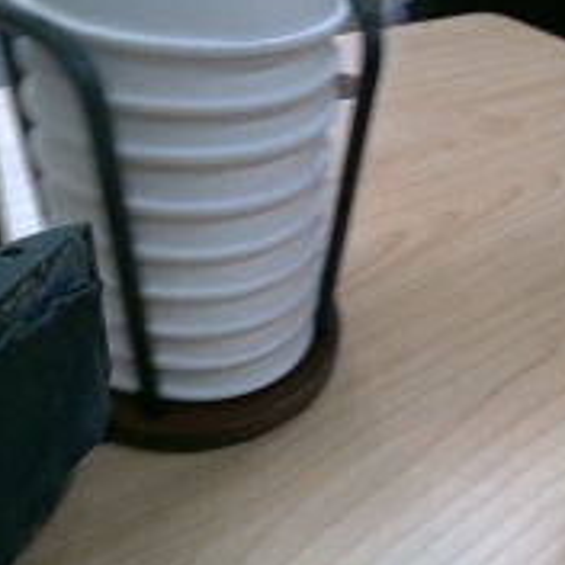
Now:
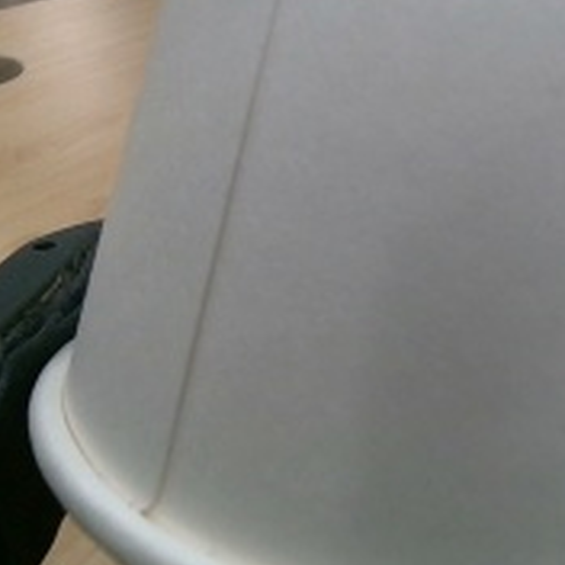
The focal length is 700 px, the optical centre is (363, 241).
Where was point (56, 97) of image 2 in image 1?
[401, 117]
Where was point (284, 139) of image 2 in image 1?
out of view
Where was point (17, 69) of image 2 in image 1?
hidden
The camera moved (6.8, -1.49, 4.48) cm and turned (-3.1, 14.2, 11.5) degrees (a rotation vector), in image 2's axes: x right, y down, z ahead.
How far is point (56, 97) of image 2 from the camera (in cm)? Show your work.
In image 1: (401, 117)
Lens distortion: small
With the camera's turn undone = (401, 117) rotated by (3.1, -14.2, -11.5) degrees = (196, 87)
Disparity in x = 196 − 56 = 140 px
Pixels from centre = 196 − 363 = -167 px
Depth = (focal length × move right − pixels from centre × move ahead) ÷ disparity = (700 × 6.8 − (-167) × 4.48) ÷ 140 = (4760 − (-748.16)) ÷ 140 = 5508.16 ÷ 140 = 39.3 cm
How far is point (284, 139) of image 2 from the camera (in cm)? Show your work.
In image 1: out of view, so can't triangulate
Depth by eye ≈ 5.3 cm
